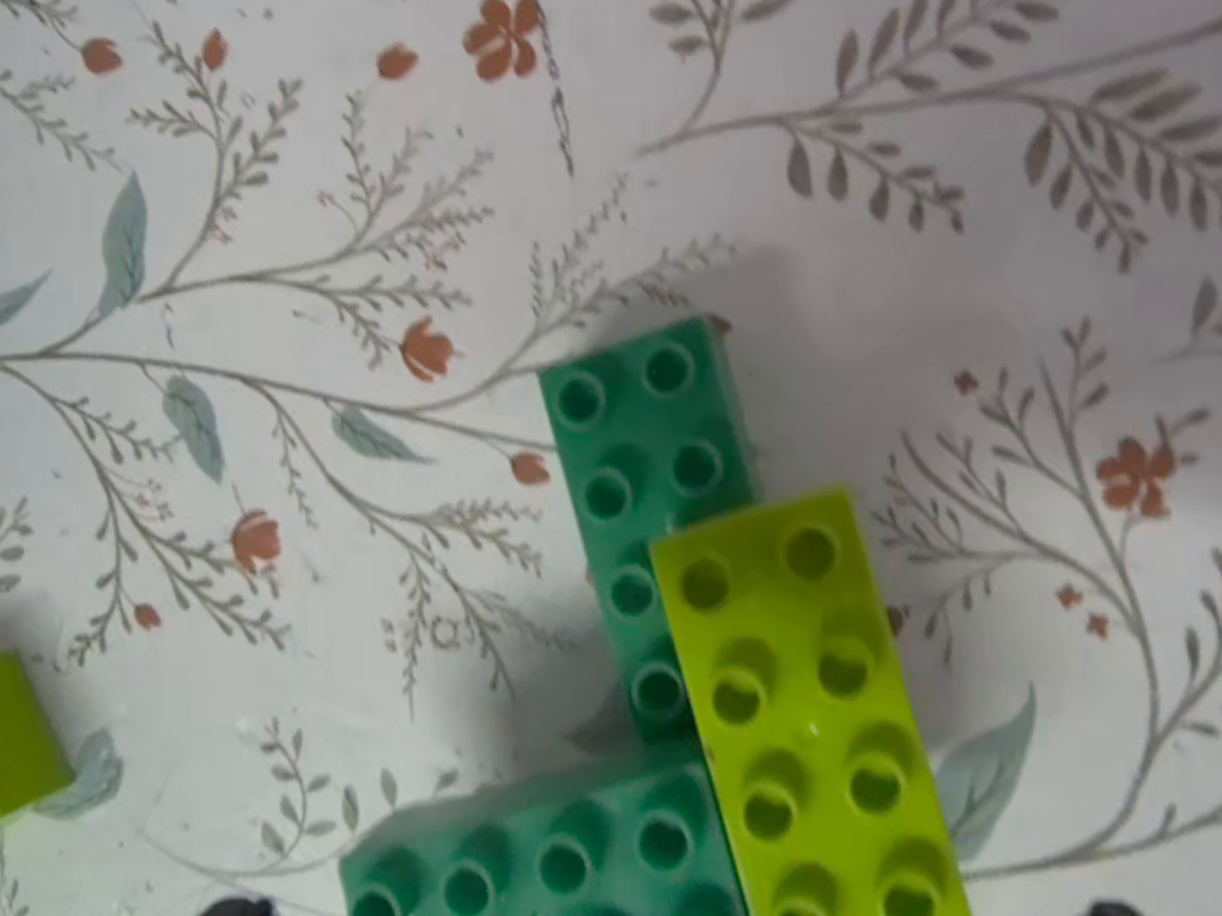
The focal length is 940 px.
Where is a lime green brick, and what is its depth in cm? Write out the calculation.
Location: (763, 575)
Endpoints: (711, 763), (909, 708)
Apparent size = √((909 − 711)² + (763 − 708)²) = 205 px
Physical size ≈ 3.1 cm
Depth = focal length × physical size / apparent size = 940 × 3.1 / 205 = 14.2 cm
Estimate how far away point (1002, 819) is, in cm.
17.3
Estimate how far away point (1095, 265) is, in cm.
17.0
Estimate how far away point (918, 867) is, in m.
0.136
